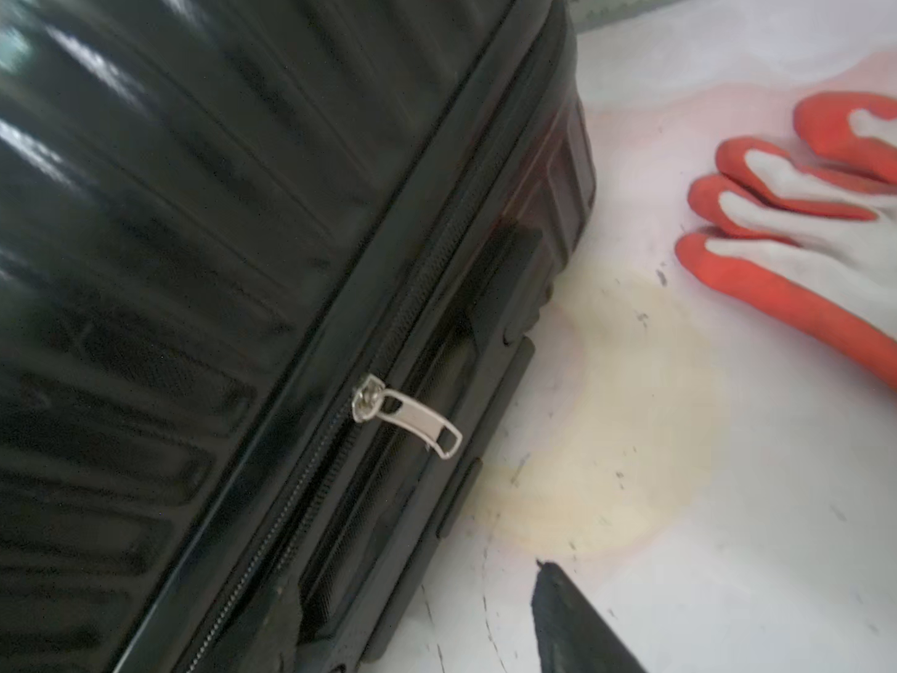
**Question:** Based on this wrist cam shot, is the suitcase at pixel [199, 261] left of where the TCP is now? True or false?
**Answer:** true

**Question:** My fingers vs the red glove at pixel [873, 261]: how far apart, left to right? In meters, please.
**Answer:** right: 0.170

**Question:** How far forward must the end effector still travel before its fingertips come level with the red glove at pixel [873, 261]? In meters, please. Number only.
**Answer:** 0.089

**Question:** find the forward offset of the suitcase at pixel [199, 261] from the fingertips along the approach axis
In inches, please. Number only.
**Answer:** 0.7

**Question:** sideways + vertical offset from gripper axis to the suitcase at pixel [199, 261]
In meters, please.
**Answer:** left: 0.042, up: 0.067

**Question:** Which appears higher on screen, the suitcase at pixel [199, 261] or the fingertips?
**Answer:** the suitcase at pixel [199, 261]

